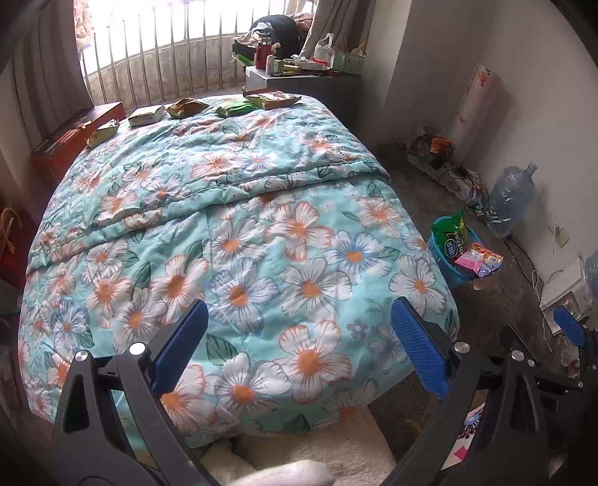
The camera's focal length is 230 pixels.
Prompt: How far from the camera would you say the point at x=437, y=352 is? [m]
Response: around 0.067 meters

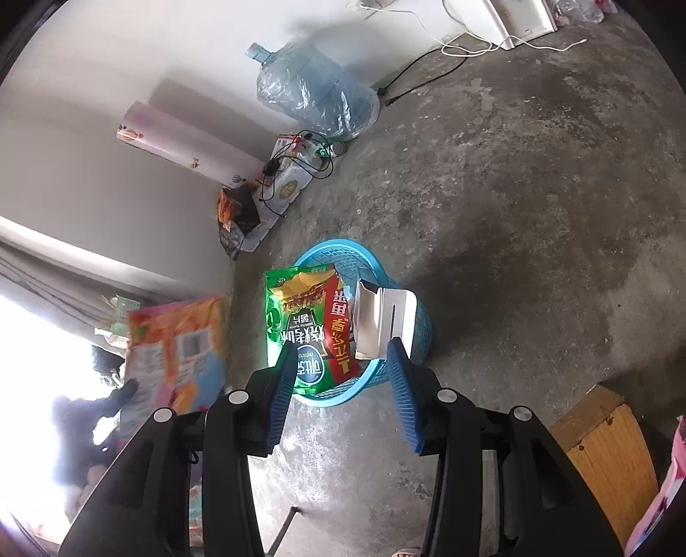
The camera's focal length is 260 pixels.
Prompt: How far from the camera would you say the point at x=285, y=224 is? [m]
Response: around 0.986 meters

